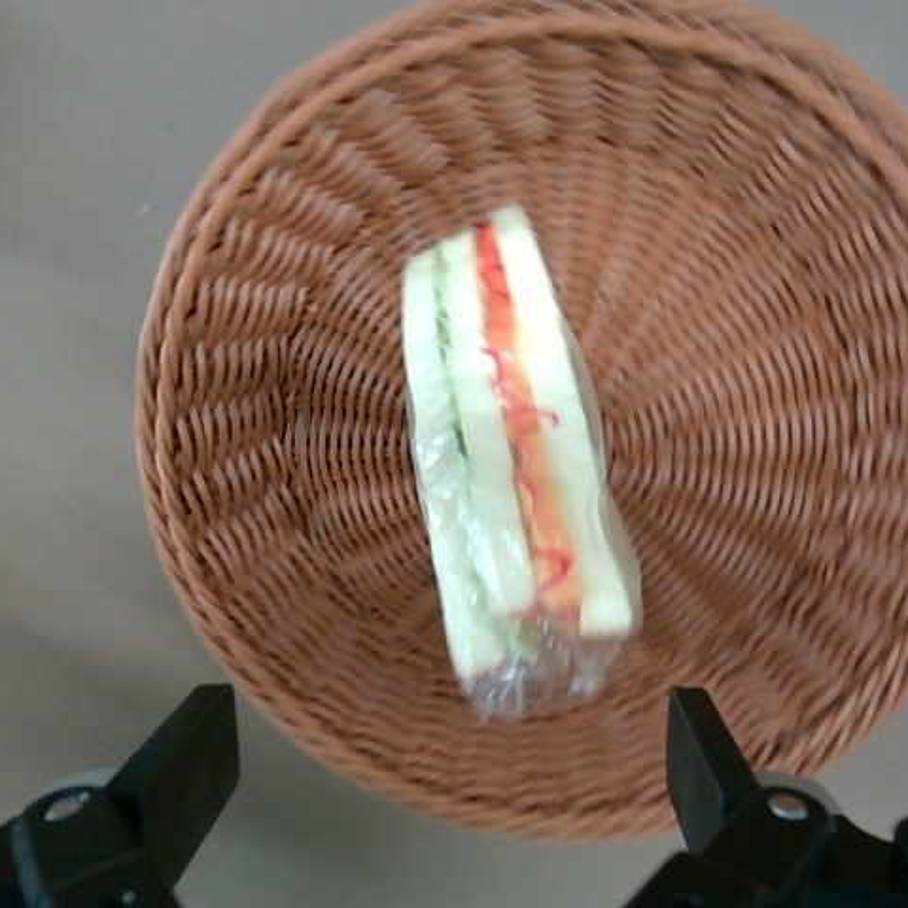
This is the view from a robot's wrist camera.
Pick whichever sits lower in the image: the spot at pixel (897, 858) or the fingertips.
the spot at pixel (897, 858)
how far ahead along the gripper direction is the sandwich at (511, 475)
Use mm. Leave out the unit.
39
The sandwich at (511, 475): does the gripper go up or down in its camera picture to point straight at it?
up
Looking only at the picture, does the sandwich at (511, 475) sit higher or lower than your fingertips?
higher
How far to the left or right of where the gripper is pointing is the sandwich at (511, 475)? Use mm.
right by 12
